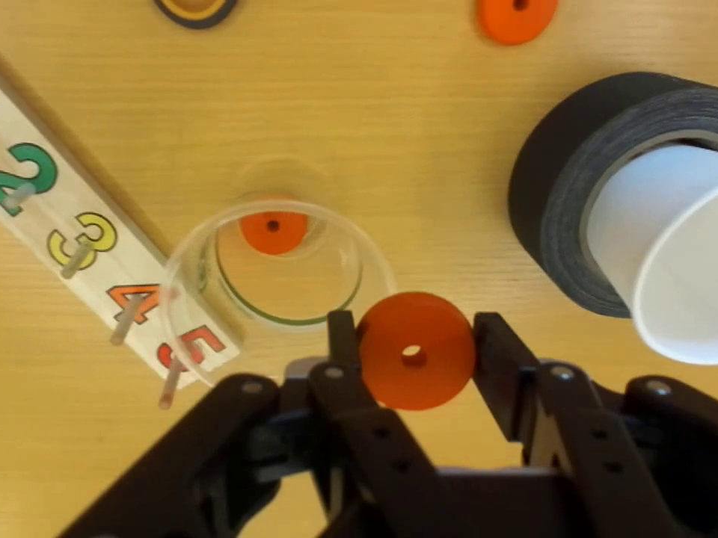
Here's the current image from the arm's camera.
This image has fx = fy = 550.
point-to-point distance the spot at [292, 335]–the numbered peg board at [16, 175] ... 18.1 cm.
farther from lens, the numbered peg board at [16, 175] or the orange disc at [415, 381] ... The numbered peg board.
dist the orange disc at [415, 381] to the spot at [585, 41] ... 21.5 cm.
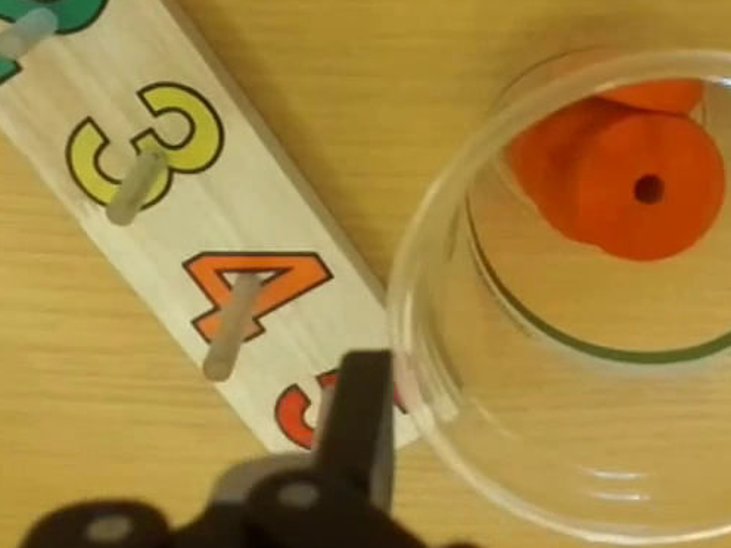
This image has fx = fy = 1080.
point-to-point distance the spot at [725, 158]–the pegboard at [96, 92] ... 16.1 cm.
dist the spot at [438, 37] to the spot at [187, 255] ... 8.6 cm.
